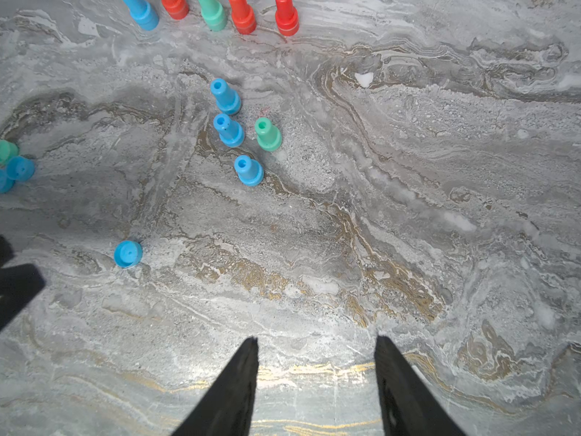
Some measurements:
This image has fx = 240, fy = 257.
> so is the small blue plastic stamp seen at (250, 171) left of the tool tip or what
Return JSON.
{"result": true}
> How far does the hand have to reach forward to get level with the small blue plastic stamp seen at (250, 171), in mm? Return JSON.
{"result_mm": 168}
